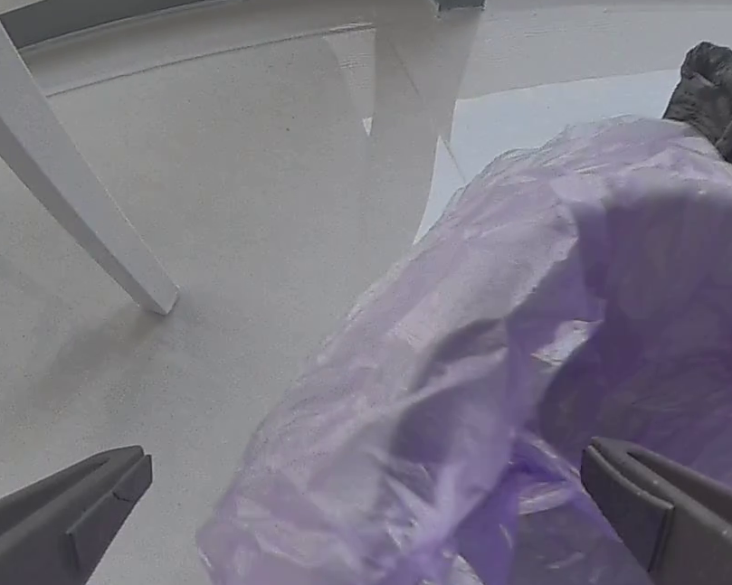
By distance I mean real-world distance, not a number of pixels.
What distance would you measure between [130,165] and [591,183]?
15.38 inches

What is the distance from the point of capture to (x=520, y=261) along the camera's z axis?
119 mm

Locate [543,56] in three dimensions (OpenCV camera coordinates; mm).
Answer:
(204, -262, 469)

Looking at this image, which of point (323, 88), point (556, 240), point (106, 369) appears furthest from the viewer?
point (323, 88)

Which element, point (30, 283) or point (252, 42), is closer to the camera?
point (30, 283)

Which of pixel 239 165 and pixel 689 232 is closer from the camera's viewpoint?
pixel 689 232

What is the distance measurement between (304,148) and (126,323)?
0.21 m

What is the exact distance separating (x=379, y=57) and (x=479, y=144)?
146mm

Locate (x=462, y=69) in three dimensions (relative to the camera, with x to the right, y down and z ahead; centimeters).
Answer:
(10.4, -23.2, 45.2)

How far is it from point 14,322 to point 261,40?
371 millimetres

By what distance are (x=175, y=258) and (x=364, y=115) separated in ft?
0.71

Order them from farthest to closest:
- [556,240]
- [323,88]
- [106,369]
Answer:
1. [323,88]
2. [106,369]
3. [556,240]

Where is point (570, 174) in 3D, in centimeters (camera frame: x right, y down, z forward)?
(6.6, -3.6, 14.0)

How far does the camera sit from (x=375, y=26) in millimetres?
469

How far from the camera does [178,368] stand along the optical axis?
332 mm

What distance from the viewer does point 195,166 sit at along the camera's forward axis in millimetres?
392

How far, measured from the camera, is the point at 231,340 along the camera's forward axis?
34.2 cm

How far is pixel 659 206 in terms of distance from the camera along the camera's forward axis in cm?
13.5

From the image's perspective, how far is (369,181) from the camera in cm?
39.7

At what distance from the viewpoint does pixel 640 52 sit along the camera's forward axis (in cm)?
48.9

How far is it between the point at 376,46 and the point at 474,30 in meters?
0.12

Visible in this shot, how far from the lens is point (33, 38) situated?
0.42m

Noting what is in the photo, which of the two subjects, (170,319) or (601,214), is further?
(170,319)
